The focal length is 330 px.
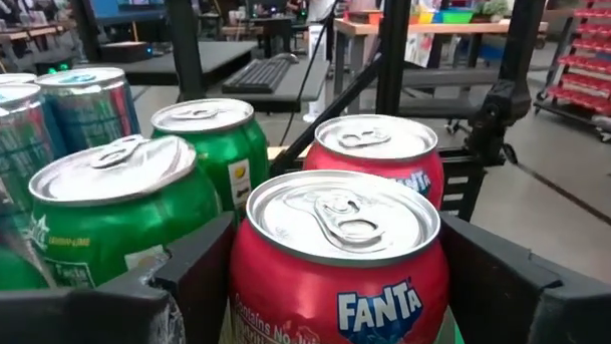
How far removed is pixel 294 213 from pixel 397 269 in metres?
0.030

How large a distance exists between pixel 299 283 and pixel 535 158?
10.763ft

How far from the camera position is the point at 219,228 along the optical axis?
0.310 feet

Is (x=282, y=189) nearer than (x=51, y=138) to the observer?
Yes

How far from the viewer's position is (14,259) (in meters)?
0.089

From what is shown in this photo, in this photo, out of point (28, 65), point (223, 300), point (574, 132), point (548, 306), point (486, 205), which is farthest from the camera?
point (28, 65)

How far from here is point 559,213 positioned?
2.046m

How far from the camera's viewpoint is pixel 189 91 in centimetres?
56.3

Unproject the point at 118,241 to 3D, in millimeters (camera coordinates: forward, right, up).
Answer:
(102, -60, -22)

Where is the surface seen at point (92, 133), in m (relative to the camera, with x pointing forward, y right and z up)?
(0.209, -0.139, 0.025)

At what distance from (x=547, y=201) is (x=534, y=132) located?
4.451 ft

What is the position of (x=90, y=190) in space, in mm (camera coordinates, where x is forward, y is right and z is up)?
(104, -70, -6)

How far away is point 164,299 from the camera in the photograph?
62 mm

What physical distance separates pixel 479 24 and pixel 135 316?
8.277 feet

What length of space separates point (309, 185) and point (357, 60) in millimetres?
2284

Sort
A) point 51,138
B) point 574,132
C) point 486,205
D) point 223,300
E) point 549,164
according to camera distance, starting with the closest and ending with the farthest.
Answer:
point 223,300 < point 51,138 < point 486,205 < point 549,164 < point 574,132

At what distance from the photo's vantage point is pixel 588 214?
203.0 cm

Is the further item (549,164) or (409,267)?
(549,164)

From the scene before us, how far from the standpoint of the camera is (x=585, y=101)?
10.430ft

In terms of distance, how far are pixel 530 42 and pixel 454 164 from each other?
0.870ft

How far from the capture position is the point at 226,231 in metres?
0.094

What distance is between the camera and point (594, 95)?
125.56 inches

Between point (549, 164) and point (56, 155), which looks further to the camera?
point (549, 164)
